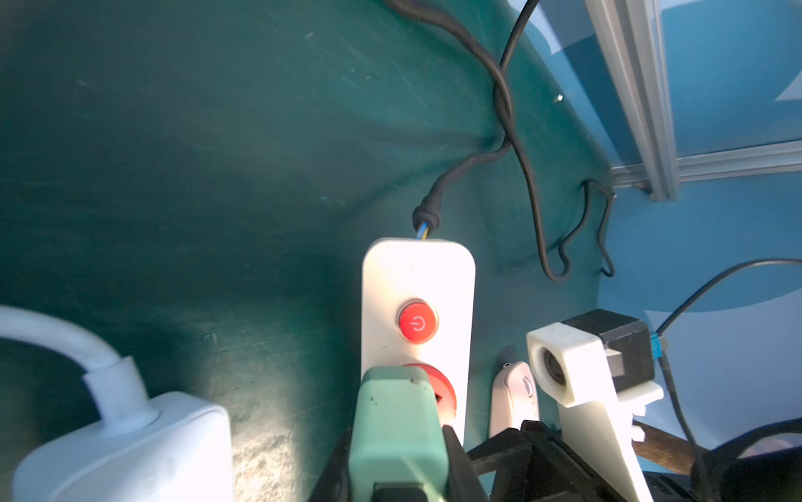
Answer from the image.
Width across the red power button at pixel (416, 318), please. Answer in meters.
0.014m.
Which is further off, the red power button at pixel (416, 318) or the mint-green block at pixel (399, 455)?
The red power button.
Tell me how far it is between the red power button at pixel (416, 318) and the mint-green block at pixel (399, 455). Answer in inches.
1.8in.
